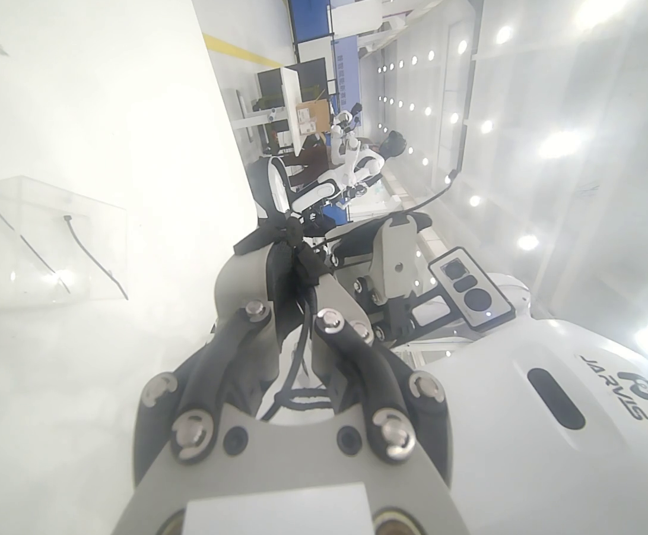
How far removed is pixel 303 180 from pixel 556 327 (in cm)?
259.7

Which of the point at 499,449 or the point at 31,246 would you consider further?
the point at 499,449

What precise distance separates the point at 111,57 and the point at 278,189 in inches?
81.04

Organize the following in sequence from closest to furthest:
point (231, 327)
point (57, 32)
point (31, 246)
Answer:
1. point (231, 327)
2. point (31, 246)
3. point (57, 32)

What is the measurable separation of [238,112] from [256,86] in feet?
2.832

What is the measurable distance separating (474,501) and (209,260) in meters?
0.492

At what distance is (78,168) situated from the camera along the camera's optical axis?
242mm

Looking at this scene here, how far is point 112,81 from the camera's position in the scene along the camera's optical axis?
0.290 metres

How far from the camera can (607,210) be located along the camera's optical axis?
328.6cm

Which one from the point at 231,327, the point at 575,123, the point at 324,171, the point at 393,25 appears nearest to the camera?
the point at 231,327

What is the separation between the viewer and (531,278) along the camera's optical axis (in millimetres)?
4502

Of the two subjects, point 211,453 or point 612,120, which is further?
point 612,120

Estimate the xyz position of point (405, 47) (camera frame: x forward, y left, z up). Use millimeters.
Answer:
(5990, -1834, 5084)

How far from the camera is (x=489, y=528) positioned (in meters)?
0.311

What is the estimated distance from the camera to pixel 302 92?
2810mm

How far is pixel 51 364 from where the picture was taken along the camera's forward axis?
0.209m

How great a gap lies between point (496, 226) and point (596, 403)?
5.424m

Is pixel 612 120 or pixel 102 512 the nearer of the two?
pixel 102 512

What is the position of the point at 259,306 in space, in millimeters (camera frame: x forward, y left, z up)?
(98, 25, -14)

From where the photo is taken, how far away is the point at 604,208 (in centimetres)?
331.1

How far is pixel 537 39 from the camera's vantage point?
141.31 inches

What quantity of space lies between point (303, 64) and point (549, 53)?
3178 millimetres

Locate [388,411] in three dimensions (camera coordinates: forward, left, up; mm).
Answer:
(69, -15, -35)
